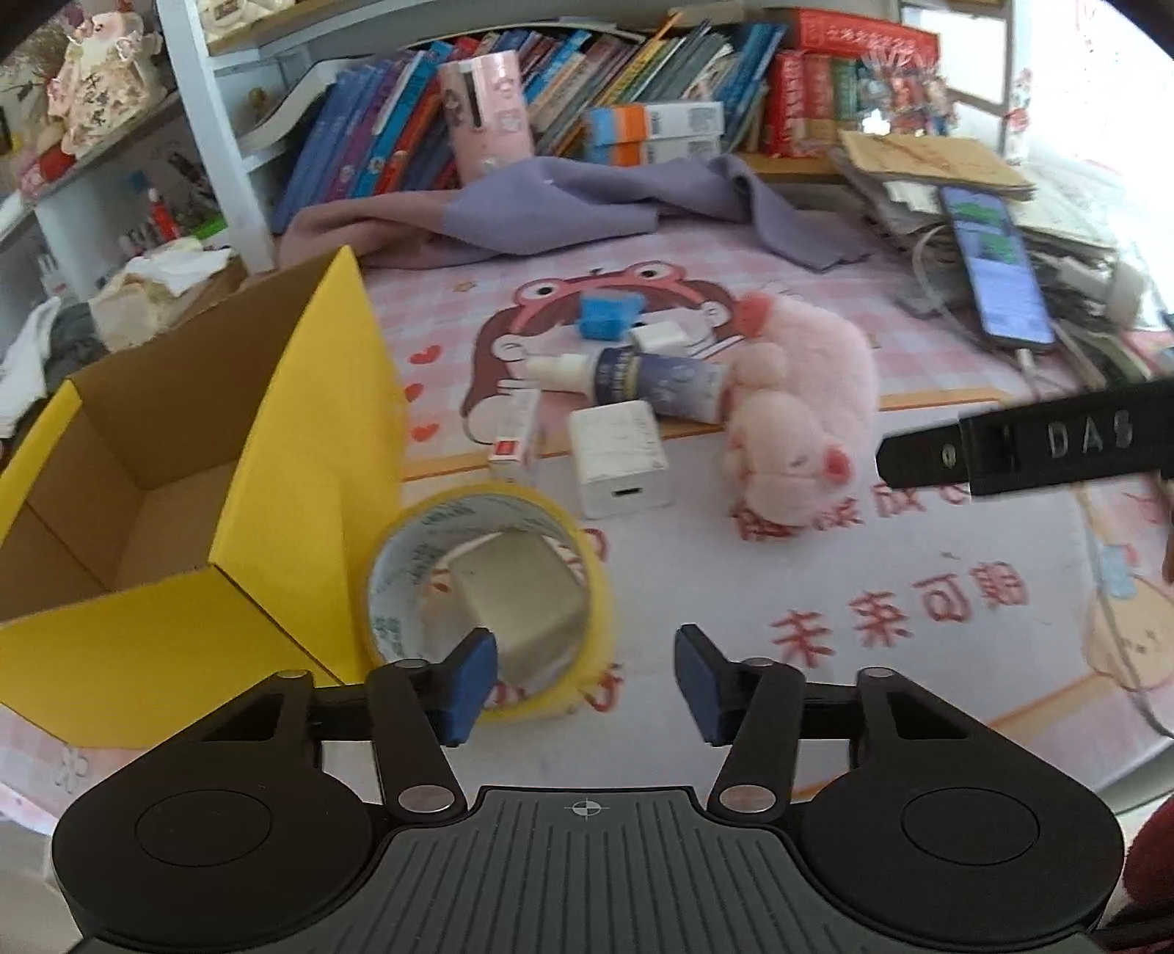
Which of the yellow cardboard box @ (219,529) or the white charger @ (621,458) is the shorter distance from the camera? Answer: yellow cardboard box
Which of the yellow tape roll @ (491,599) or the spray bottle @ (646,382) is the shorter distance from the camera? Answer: yellow tape roll
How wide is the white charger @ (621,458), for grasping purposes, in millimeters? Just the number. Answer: 43
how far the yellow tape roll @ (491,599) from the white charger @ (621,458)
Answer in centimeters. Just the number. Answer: 9.1
